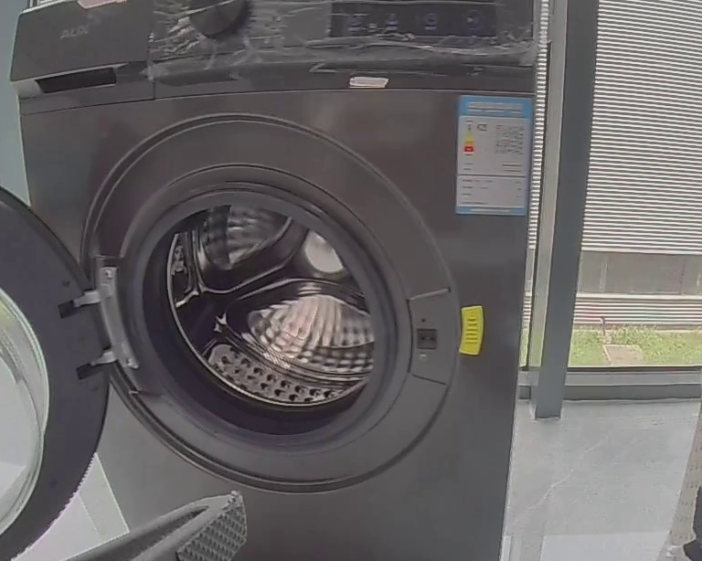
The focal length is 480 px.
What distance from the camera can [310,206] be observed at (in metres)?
0.470

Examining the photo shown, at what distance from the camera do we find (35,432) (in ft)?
1.626

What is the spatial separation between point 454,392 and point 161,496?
471 millimetres

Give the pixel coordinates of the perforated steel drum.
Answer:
[268, 301]

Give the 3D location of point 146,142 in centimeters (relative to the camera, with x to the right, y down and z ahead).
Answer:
(-21.9, -14.2, 48.4)

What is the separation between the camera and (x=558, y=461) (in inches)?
35.83

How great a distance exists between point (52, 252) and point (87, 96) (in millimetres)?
170

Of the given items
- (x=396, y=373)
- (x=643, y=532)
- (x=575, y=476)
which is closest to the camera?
(x=396, y=373)

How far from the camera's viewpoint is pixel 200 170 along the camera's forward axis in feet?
1.597

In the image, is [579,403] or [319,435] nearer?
[319,435]

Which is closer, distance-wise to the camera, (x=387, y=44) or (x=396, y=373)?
(x=387, y=44)

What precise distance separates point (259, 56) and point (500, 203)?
0.265 m

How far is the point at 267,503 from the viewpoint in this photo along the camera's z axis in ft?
2.028

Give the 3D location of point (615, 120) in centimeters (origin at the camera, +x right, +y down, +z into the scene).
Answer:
(58.8, -36.9, 92.9)

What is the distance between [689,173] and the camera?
3.020ft

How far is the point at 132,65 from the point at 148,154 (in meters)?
0.093

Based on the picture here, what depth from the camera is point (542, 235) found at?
3.207ft

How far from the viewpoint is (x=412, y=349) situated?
50.2 cm
